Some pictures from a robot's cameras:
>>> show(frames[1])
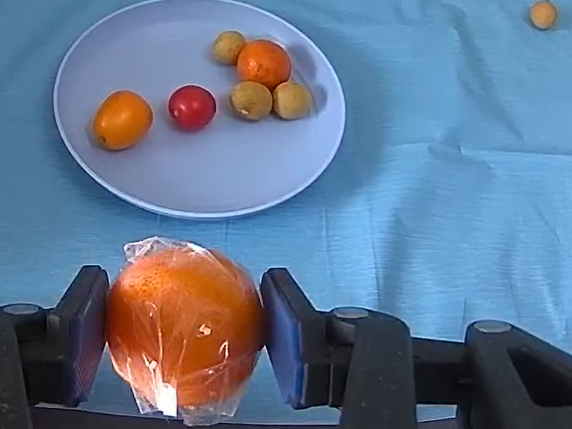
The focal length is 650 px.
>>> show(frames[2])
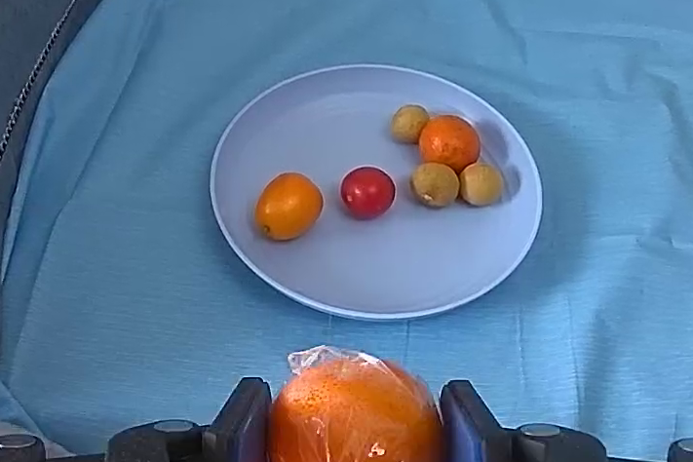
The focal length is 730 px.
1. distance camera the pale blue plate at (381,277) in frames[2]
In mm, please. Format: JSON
{"estimate_mm": 413}
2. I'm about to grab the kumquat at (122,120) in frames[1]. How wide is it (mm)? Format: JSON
{"estimate_mm": 35}
